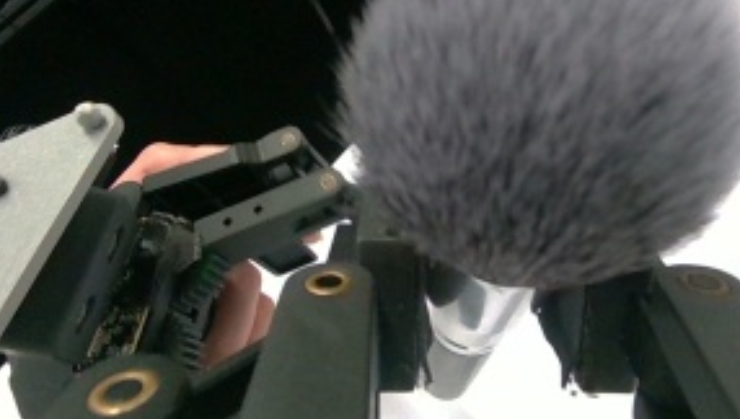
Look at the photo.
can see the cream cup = NO
